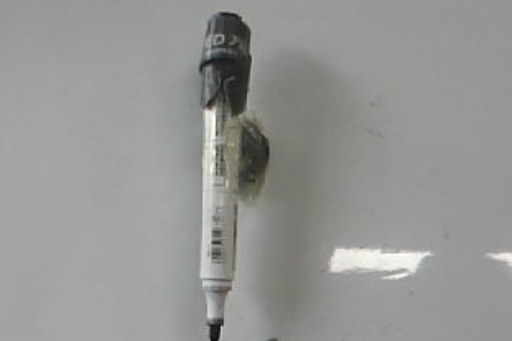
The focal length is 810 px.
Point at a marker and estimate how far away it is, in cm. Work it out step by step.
Location: (224, 56)
Edge pixels: (224, 14), (224, 302)
Apparent size = 302 − 14 = 288 px
True size ≈ 11.1 cm
Distance = focal length × true size ÷ apparent size = 810 × 11.1 ÷ 288 = 31.2 cm
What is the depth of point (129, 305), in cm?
35.3
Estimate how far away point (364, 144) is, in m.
0.36
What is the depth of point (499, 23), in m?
0.36
